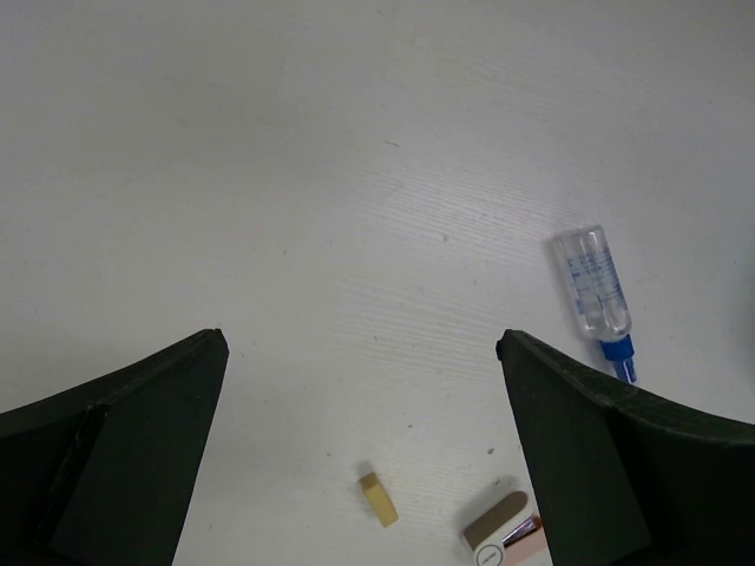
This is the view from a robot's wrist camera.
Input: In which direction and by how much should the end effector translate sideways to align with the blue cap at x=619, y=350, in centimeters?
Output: Right 19.3 cm.
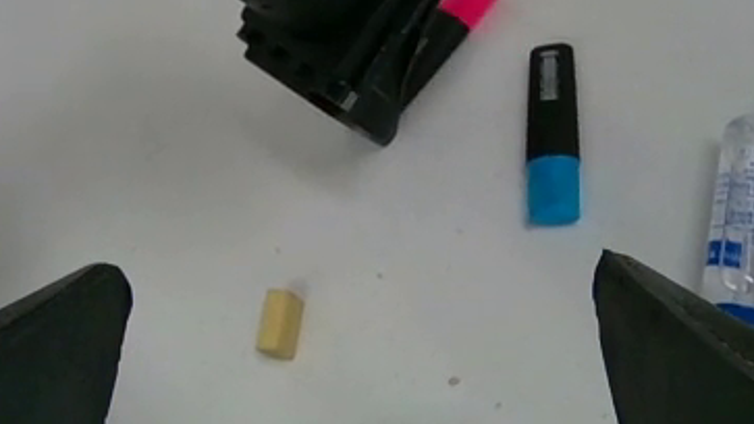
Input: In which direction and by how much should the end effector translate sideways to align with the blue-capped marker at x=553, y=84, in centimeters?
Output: Right 9.4 cm.
